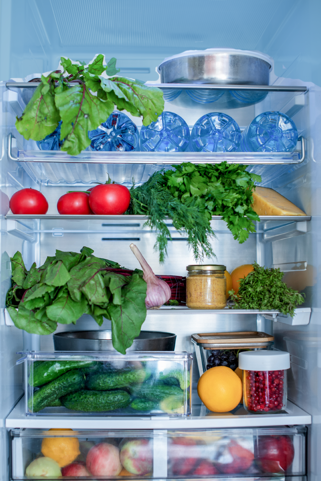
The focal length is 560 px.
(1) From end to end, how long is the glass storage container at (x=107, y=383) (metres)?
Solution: 0.279 metres end to end.
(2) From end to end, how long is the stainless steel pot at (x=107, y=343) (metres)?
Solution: 0.216 metres end to end.
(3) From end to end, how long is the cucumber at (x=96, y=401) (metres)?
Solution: 0.114 metres end to end.
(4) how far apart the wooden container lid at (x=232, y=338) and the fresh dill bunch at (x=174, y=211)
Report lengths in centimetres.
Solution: About 26.9 centimetres.
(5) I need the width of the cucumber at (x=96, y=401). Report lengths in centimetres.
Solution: About 3.5 centimetres across.
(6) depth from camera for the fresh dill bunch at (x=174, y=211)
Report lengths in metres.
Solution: The depth is 0.968 metres.
